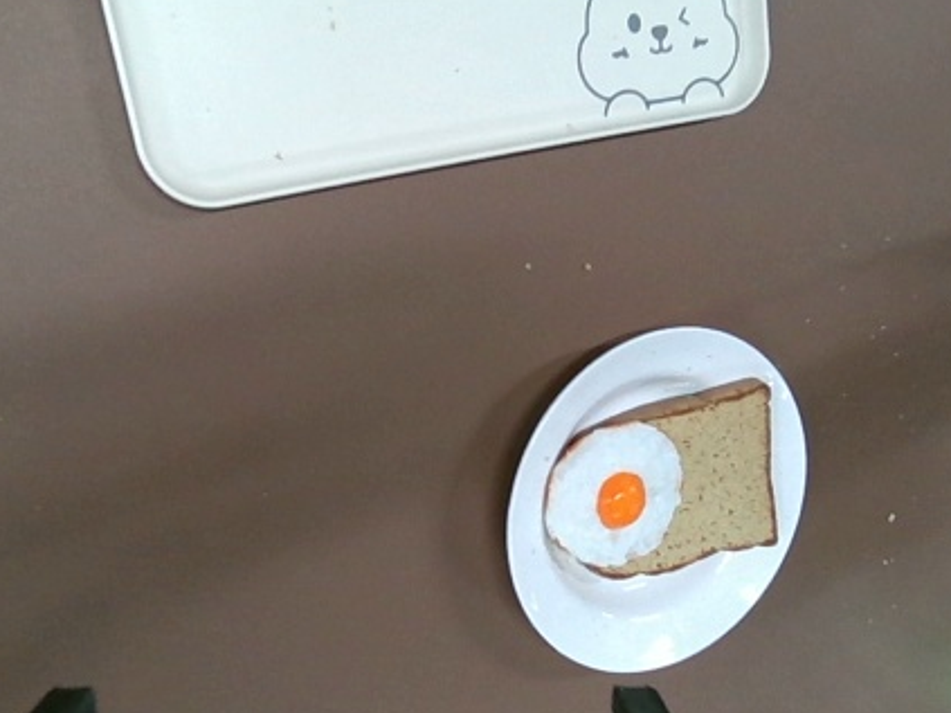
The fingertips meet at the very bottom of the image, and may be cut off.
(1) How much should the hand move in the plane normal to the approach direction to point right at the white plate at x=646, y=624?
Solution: You'd move 16.1 cm right and 13.3 cm down.
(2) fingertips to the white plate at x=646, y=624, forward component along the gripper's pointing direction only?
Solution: The white plate at x=646, y=624: 39.0 cm.
